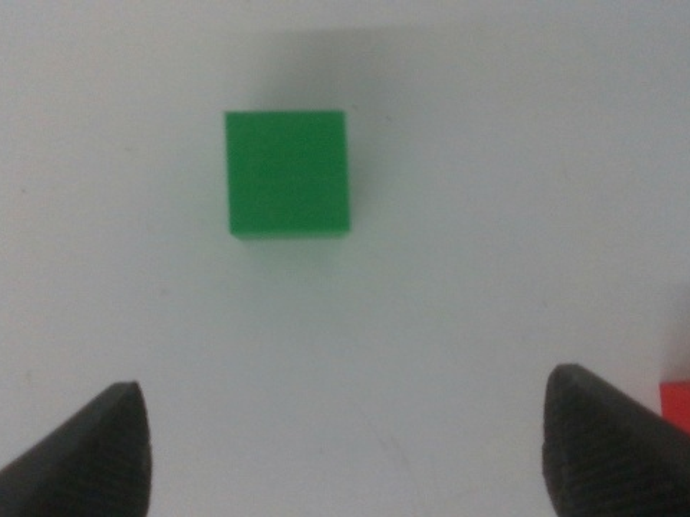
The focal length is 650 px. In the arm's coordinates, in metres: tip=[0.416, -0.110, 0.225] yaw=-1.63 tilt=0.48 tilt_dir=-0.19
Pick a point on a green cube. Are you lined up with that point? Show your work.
Green cube: at (288, 144)
Where the gripper would land: (320, 360)
Offset right in the image ~ -0.011 m
Offset up in the image ~ 0.090 m
Image right, in the arm's axes = (cos(yaw), sin(yaw)) = (cos(-1.63), sin(-1.63)) = (-0.059, -0.998)
Image up, in the arm's axes = (-sin(yaw), cos(yaw)) = (0.998, -0.059)
Move = offset right * image right + offset up * image up = -0.011 * (-0.059, -0.998) + 0.090 * (0.998, -0.059) = (0.090, 0.006) m
New position = tip + move = (0.416, -0.110) + (0.090, 0.006) = (0.506, -0.104) m
Length of the move = sqrt(0.090**2 + 0.006**2) = 0.090 m
Lined up (within 0.02 m)? 0.090 >= 0.02, so no
